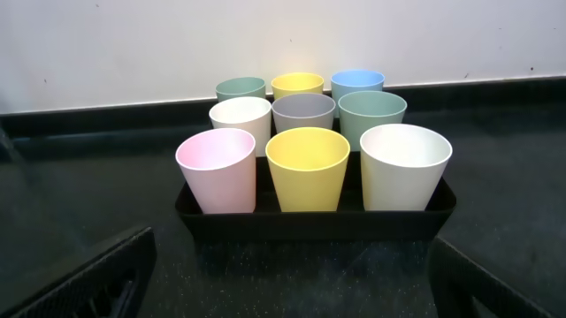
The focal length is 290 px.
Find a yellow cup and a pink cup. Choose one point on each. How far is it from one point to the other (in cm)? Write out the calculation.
Yellow cup: at (307, 151), depth ~ 30.7 cm
Pink cup: at (215, 155), depth ~ 31.3 cm
Gap in the image plane ~ 10.0 cm
Depth gap = 31.3 - 30.7 = 0.6 cm
Distance = sqrt(gap in the image plane**2 + depth gap**2) = sqrt(10.0**2 + 0.6**2) = 10.0 cm
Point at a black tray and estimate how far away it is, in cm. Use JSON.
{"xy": [352, 224], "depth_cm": 27.2}
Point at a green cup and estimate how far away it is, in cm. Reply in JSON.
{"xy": [380, 107], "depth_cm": 37.4}
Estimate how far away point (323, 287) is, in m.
0.24
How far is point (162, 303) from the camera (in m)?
0.24
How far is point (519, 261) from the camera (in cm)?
24.4
